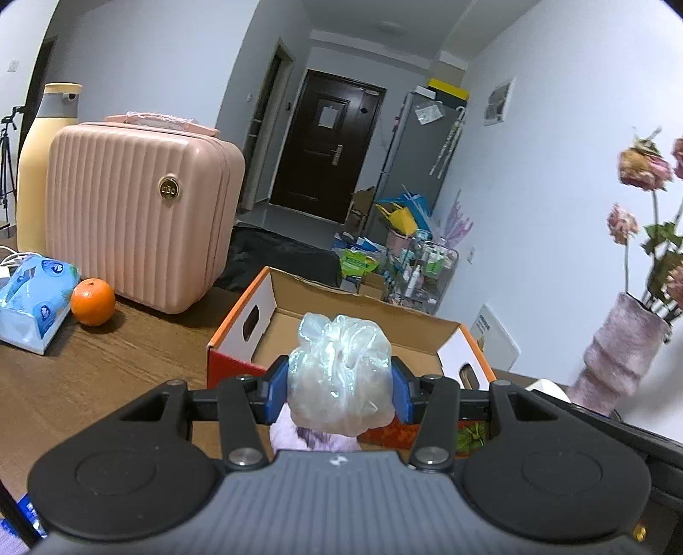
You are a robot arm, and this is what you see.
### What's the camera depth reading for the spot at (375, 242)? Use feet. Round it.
~10 feet

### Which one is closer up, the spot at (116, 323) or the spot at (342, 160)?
the spot at (116, 323)

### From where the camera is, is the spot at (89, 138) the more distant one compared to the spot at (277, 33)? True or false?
false

